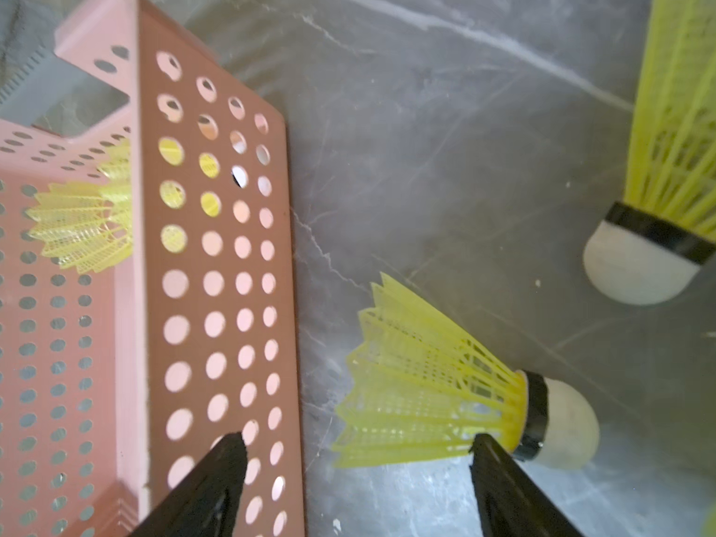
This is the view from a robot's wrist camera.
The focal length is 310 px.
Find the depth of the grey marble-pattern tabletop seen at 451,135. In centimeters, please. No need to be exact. The depth is 14 centimeters.
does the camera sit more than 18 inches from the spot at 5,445 No.
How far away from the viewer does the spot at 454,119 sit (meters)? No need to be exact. 0.14 meters.
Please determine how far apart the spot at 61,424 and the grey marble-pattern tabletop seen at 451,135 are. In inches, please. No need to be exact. Around 12 inches.
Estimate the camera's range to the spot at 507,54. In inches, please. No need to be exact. About 5 inches.
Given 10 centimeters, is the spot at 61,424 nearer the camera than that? No.
